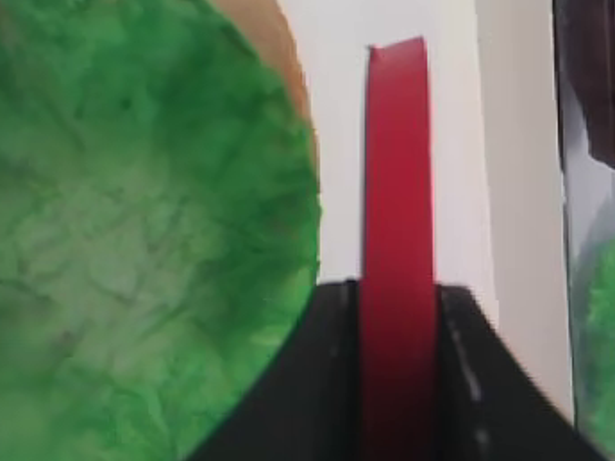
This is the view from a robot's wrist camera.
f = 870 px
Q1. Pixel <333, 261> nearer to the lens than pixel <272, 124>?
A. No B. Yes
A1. A. No

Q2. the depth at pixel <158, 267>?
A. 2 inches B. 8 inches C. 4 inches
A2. B. 8 inches

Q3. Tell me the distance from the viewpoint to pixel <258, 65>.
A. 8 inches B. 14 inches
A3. A. 8 inches

